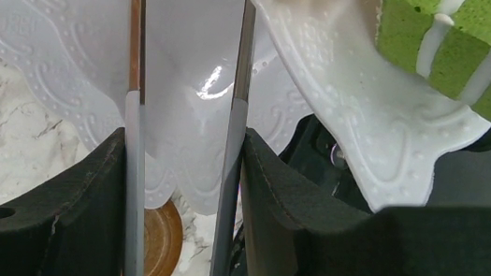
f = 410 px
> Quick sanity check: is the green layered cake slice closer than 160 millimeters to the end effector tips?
Yes.
